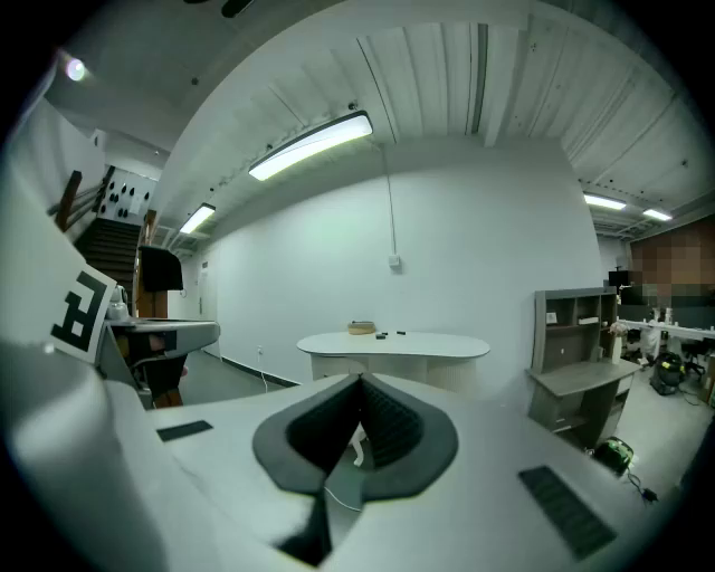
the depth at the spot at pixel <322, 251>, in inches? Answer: Its depth is about 64.9 inches.
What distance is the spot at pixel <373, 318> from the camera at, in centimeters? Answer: 144.1 centimeters from the camera.
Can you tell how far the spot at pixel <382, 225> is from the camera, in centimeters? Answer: The depth is 144.5 centimeters.
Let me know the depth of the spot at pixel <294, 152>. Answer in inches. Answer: It's about 44.8 inches away.
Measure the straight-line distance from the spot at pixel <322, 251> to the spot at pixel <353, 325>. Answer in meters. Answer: Estimated: 0.804 meters.
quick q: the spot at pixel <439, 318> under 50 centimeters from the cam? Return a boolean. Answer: False
